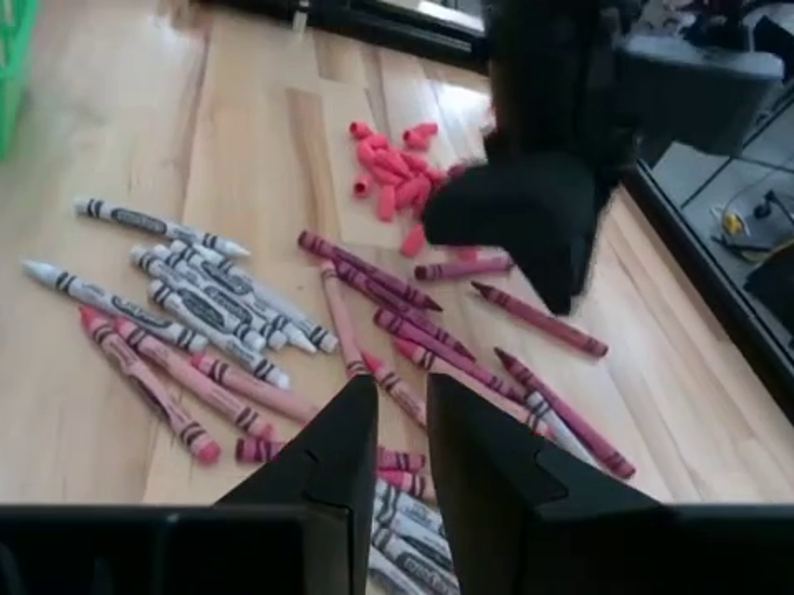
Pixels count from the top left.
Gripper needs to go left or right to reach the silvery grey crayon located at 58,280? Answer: left
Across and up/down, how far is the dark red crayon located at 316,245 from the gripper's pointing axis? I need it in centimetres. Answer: left by 3.5, then down by 2.3
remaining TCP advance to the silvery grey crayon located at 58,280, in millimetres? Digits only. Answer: 130
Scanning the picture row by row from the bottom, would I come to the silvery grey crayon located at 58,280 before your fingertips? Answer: no
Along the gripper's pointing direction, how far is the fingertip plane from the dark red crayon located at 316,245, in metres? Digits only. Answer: 0.204
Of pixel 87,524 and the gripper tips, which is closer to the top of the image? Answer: the gripper tips
